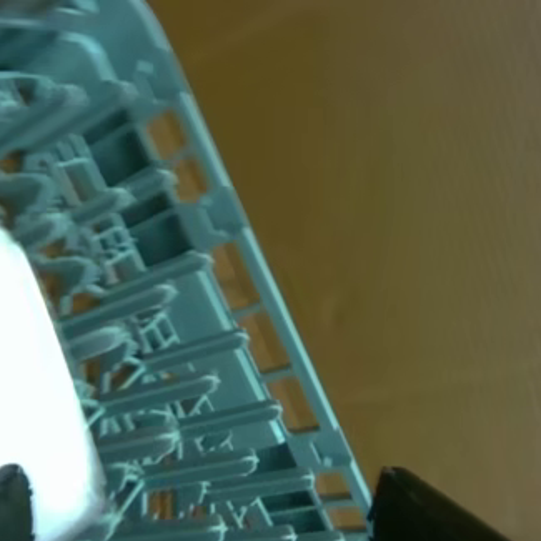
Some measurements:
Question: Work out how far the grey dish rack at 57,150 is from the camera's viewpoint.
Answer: 0.340 metres.

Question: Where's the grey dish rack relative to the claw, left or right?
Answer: Left.

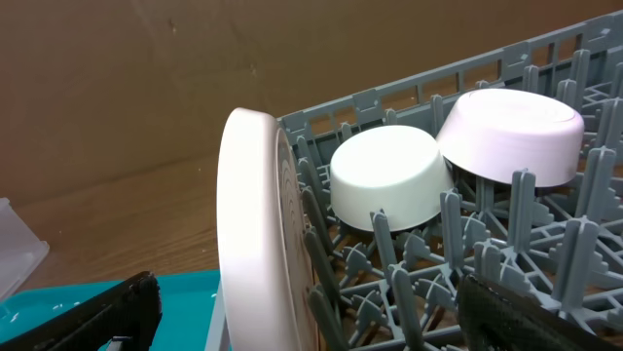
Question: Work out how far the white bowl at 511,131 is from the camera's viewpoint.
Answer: 0.247 metres.

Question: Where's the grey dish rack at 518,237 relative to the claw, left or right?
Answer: Right.

